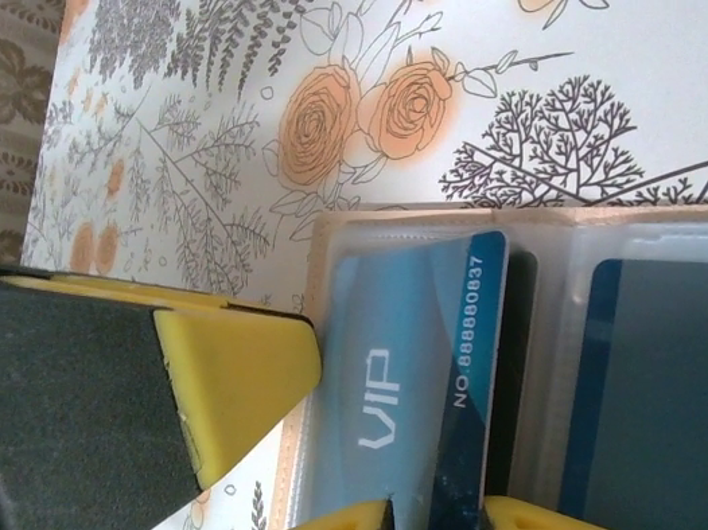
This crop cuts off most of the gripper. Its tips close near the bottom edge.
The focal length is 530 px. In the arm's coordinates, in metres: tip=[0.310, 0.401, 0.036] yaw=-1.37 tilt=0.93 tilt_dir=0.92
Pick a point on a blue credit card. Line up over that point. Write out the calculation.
Blue credit card: at (400, 363)
Going straight down, the gripper lands at: (447, 520)
Offset right in the image ~ -0.011 m
Offset up in the image ~ 0.030 m
Image right, in the arm's axes = (cos(yaw), sin(yaw)) = (cos(-1.37), sin(-1.37)) = (0.199, -0.980)
Image up, in the arm's axes = (-sin(yaw), cos(yaw)) = (0.980, 0.199)
Move = offset right * image right + offset up * image up = -0.011 * (0.199, -0.980) + 0.030 * (0.980, 0.199) = (0.027, 0.017) m
New position = tip + move = (0.310, 0.401) + (0.027, 0.017) = (0.337, 0.418) m
Distance to move = sqrt(0.027**2 + 0.017**2) = 0.032 m
Lined up before moving (within 0.02 m)? 0.032 >= 0.02, so no
